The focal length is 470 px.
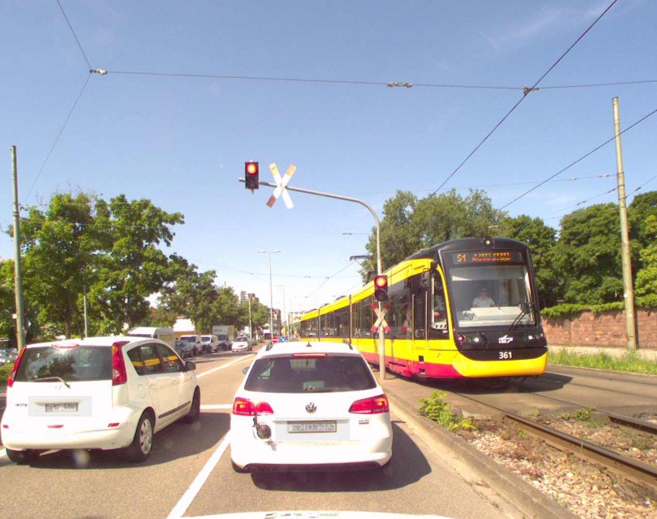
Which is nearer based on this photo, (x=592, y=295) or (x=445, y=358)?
(x=445, y=358)

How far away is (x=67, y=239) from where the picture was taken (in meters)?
24.8

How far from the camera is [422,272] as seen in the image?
446 inches

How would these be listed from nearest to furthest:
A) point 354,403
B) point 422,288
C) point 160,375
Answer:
1. point 354,403
2. point 160,375
3. point 422,288

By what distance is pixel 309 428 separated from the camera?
4495 mm

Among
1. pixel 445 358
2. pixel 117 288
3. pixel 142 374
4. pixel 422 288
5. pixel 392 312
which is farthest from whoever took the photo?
pixel 117 288

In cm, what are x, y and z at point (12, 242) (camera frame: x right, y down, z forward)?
(-1469, -73, 2128)

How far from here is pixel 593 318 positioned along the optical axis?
964 inches

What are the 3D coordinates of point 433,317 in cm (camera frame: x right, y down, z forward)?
(246, 143, 1143)

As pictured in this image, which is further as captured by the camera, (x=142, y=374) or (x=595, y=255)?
(x=595, y=255)

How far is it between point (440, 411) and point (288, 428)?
149 inches

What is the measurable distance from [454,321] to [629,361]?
688 cm

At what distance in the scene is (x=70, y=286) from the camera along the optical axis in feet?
74.8

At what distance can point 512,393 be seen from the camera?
9.68m

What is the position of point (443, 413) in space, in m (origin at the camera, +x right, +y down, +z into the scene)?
(1.75, 2.35, 7.15)

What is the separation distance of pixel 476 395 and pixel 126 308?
31.7m

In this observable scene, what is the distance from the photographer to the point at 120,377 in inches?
207

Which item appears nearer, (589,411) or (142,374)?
(142,374)

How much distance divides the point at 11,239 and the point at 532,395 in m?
22.5

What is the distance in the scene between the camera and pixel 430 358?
11.4 m

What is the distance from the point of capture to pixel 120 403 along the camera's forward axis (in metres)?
5.16

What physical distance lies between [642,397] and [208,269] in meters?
51.4

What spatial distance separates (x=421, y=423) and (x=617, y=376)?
7.83 metres
